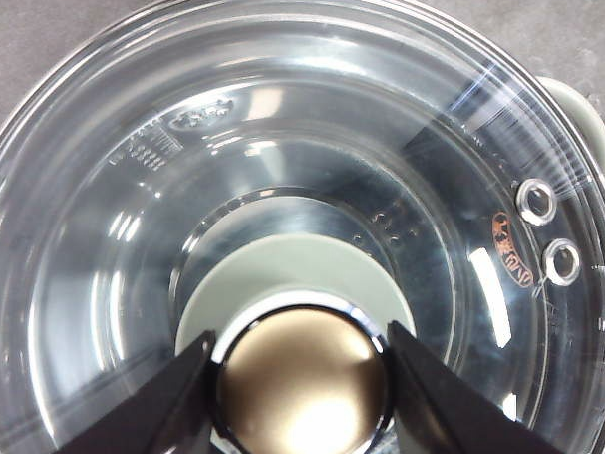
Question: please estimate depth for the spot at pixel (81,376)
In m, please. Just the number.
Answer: 0.207

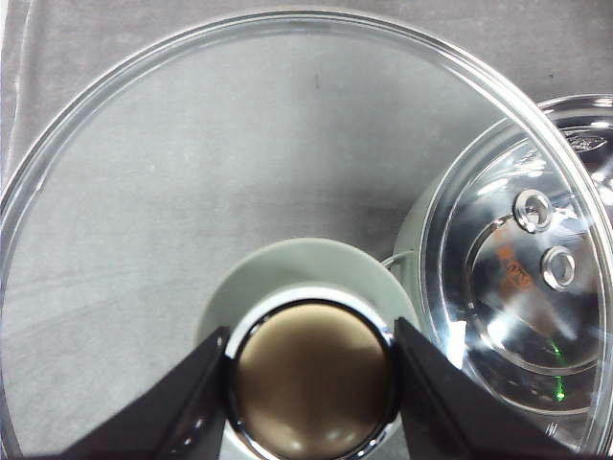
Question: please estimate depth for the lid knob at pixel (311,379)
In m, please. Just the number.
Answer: 0.082

